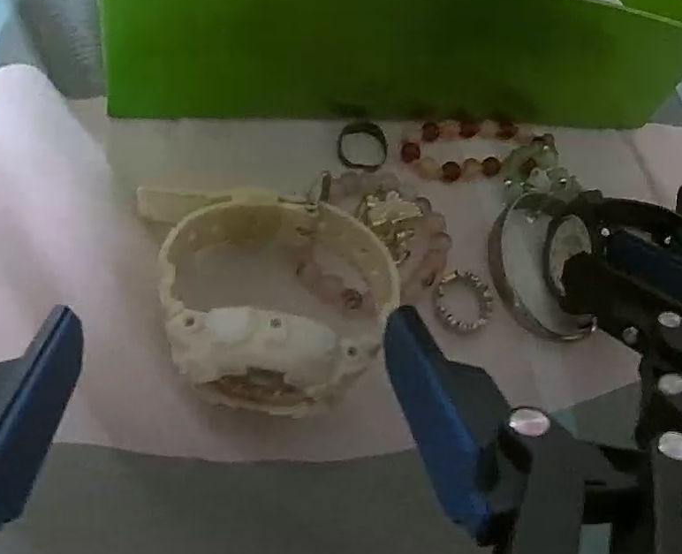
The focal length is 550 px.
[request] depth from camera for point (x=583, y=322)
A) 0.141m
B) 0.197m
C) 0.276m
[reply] B
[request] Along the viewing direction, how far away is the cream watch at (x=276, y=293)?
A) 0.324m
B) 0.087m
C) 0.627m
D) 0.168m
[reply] D
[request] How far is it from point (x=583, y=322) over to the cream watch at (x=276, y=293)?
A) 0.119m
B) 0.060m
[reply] A
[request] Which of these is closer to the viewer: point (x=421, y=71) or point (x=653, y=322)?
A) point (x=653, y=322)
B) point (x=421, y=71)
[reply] A
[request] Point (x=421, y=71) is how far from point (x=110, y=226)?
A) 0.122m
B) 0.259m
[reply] A
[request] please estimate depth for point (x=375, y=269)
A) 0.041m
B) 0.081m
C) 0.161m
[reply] C
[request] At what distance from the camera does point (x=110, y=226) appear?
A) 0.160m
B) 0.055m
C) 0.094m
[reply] A
